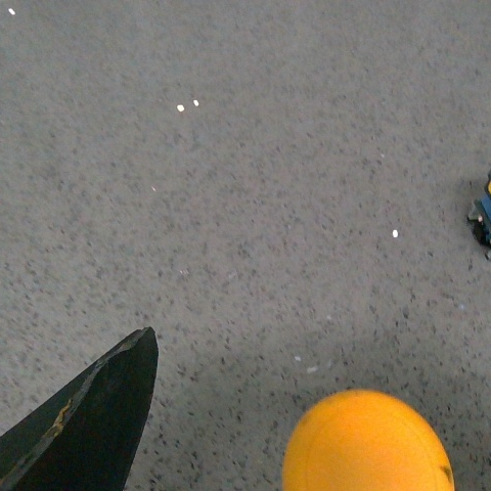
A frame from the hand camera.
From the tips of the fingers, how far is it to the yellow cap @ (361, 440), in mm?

25

